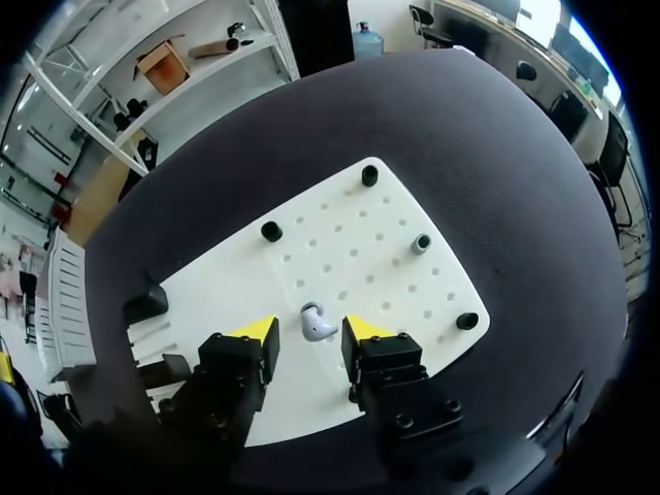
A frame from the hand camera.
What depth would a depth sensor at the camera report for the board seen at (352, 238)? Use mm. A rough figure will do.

Roughly 145 millimeters

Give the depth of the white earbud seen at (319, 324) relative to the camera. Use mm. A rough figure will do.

Roughly 100 millimeters

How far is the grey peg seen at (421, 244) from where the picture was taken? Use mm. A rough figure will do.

Roughly 131 millimeters

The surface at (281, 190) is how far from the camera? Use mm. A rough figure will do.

Roughly 174 millimeters

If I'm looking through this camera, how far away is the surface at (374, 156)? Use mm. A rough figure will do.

Roughly 170 millimeters

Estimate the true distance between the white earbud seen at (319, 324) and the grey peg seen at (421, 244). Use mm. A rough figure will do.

Roughly 83 millimeters

